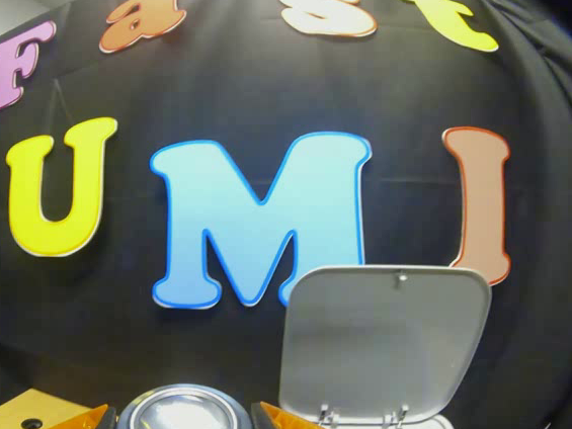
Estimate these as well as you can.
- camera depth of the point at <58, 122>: 53 cm
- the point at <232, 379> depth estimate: 48 cm
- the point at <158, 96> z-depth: 53 cm
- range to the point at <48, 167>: 52 cm
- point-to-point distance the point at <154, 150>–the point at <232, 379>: 47 cm
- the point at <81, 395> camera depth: 48 cm
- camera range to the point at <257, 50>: 54 cm
